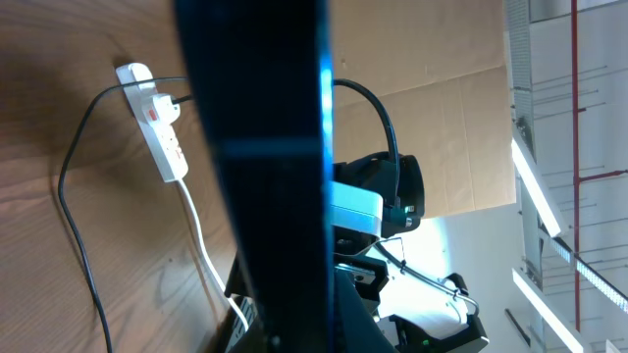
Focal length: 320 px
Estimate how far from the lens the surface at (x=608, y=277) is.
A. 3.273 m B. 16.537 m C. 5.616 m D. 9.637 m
A.
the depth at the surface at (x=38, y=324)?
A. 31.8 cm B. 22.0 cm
A.
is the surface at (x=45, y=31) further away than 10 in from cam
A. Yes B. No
A.
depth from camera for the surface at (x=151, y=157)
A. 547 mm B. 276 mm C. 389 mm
A.
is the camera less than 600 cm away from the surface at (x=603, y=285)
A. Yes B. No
A.
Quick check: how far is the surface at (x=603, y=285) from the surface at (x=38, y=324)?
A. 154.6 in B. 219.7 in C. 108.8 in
A.
